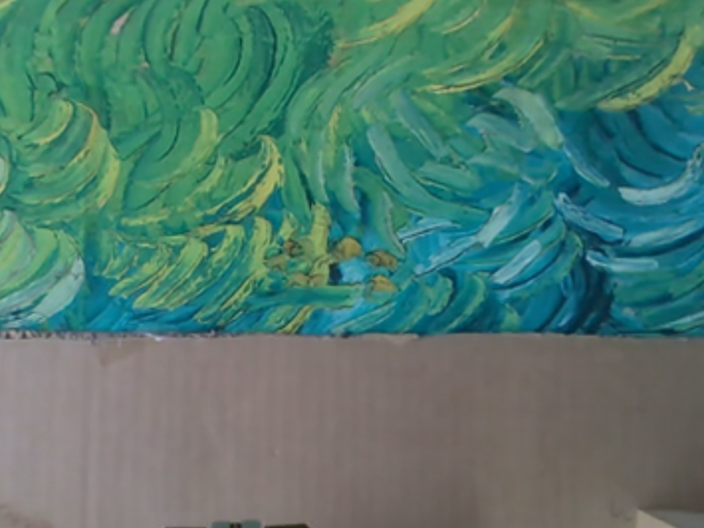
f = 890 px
How far from the camera would you say the point at (244, 415) is?
A: 0.652 m B: 0.265 m C: 0.416 m
C
How far is the point at (2, 62) from me, looking through this camera?
A: 0.681 m B: 0.417 m C: 1.112 m D: 0.255 m
B
What depth would a depth sensor at the camera report for the point at (540, 70)?
A: 0.686 m B: 0.292 m C: 0.448 m
C
Using depth, how far is the point at (2, 62) from the point at (359, 459)?
A: 0.254 m B: 0.704 m C: 0.423 m
A
How far is the point at (359, 459) from me, looking through this camera?
A: 0.129 m B: 0.233 m C: 0.421 m D: 0.071 m
C
How distant is the point at (244, 415) from the point at (540, 70)?
A: 0.218 m B: 0.348 m
A
What's the depth of the point at (350, 120) in this frame?
A: 0.731 m B: 0.435 m C: 1.227 m D: 2.062 m
B
what is distance of the point at (22, 14) to the camera
A: 0.419 m B: 0.754 m
A
